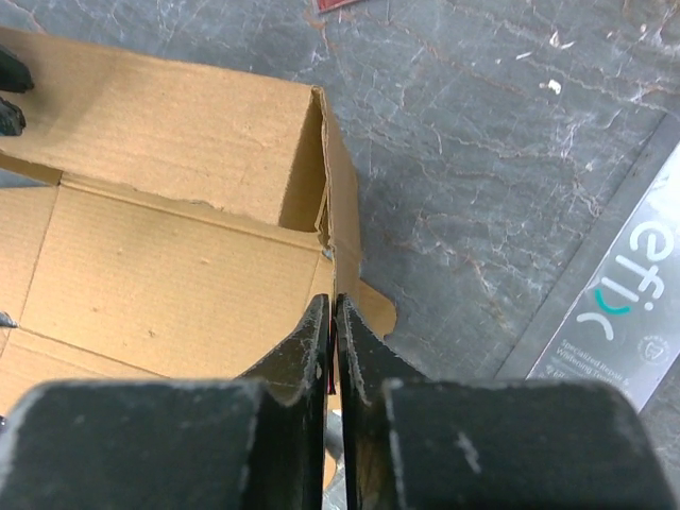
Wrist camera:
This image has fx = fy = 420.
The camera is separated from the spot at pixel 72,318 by 244 millimetres.
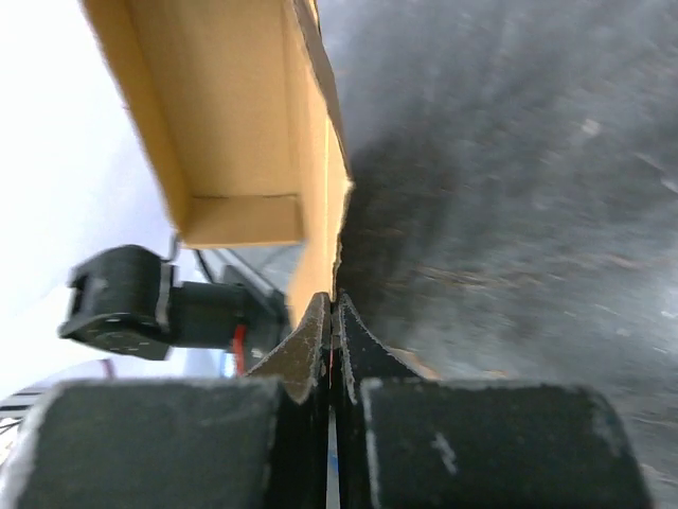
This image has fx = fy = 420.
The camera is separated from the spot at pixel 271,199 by 330 millimetres.
